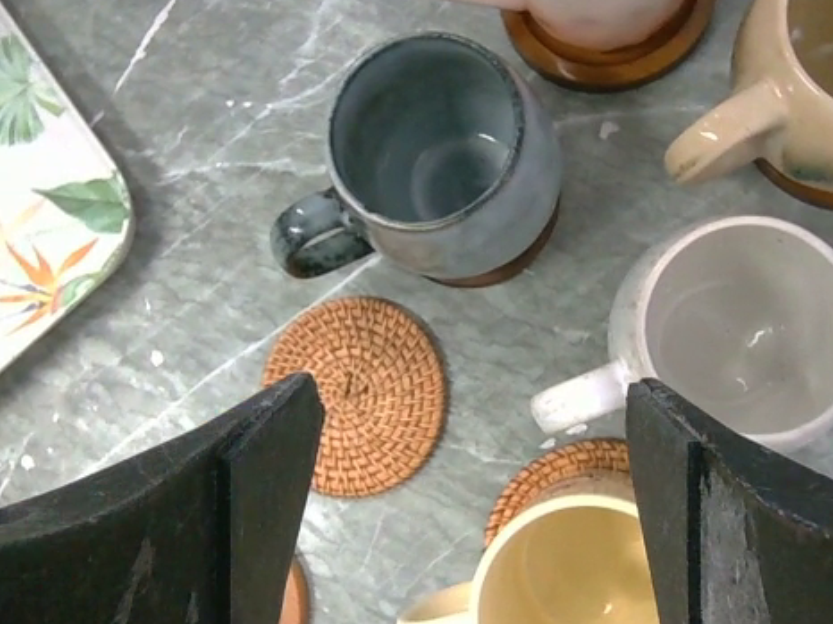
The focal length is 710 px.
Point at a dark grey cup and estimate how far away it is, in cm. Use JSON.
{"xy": [444, 156], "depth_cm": 35.0}
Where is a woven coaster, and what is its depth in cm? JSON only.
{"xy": [372, 362], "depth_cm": 35.0}
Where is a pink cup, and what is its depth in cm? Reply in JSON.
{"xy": [596, 4], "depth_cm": 29.2}
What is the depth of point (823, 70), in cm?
31.5
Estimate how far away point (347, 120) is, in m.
0.286
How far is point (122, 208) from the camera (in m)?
0.387
